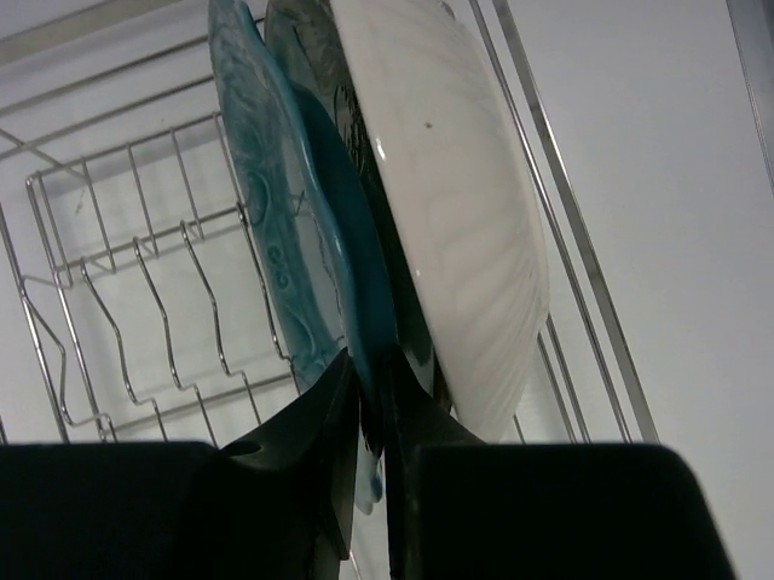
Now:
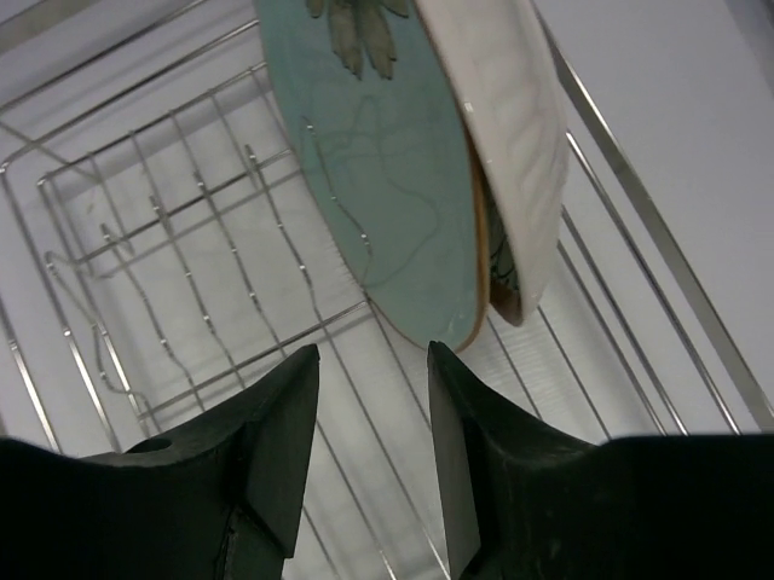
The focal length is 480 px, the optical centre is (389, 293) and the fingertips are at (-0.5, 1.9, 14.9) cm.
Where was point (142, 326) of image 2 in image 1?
[113, 343]
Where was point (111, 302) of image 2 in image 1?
[88, 310]
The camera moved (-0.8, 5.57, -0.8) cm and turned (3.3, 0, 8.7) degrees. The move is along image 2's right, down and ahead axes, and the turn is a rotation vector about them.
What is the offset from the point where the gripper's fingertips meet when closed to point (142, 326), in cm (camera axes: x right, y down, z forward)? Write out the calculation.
Same point in image 1: (113, 343)
Lens distortion: small
Corrected for the turn = (113, 343) rotated by (-3.3, 0, -8.7) degrees = (123, 413)
Disparity in y = 413 - 326 = 87 px
Pixels from centre = 413 - 293 = 120 px
Depth = (focal length * move down - pixels from centre * move ahead) / disparity = (480 * 5.57 - 120 * (-0.8)) / 87 = (2673.6 - (-96)) / 87 = 2769.6 / 87 = 31.8 cm
Right of the camera = (x - centre x) * depth / focal length = (142 - 389) * 31.8 / 480 = -16.4 cm
Down from the camera = (y - centre y) * depth / focal length = (326 - 293) * 31.8 / 480 = 2.2 cm
Offset = (right, down, depth) - fingertips = (-16.4, 2.2, 31.8) - (-0.5, 1.9, 14.9) = (-15.9, 0.3, 16.9) cm
Between the fingers? no
